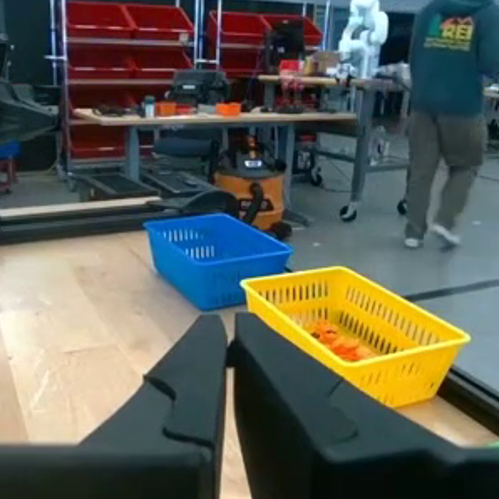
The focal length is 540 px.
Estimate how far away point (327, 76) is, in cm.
343.4
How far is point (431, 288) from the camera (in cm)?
239.2
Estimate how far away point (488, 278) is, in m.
2.50
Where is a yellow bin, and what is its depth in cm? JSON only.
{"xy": [293, 298], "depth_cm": 48.0}
